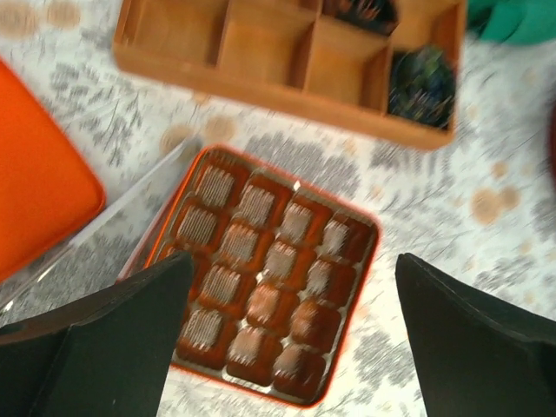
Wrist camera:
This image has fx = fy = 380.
Q: In a 1x2 grid whose cells are indexed by increasing x, which cell contains the orange lid, column 0 or column 1?
A: Column 0.
Q: Which way should the wrist camera pan, left or right, to bring the orange lid to the middle of the image?
A: Left.
